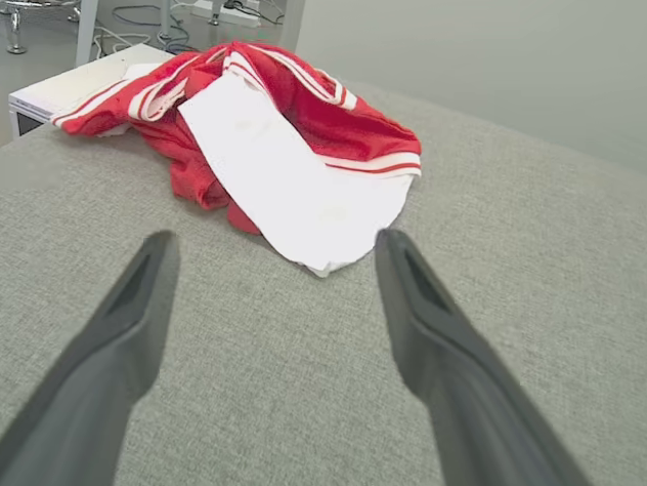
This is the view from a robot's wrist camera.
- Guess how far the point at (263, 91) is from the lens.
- 29.6 cm
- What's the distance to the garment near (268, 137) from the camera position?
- 28.4 cm
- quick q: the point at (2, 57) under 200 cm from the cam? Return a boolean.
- true
